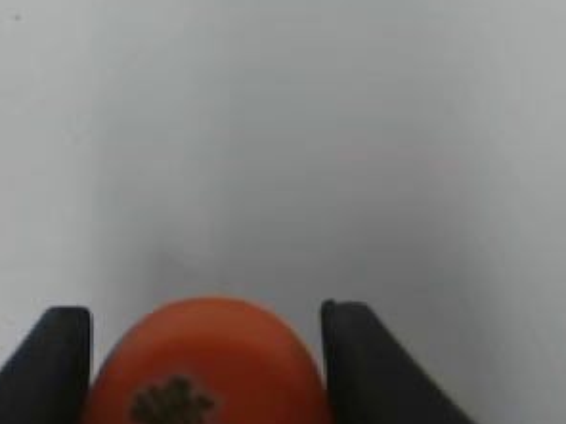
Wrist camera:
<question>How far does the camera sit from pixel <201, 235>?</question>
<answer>178 millimetres</answer>
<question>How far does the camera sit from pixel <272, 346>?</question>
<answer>103 millimetres</answer>
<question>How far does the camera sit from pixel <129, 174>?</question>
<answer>180 millimetres</answer>
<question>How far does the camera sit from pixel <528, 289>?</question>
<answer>178 millimetres</answer>
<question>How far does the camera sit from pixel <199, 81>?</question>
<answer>183 millimetres</answer>
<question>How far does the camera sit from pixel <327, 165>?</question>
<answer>181 millimetres</answer>
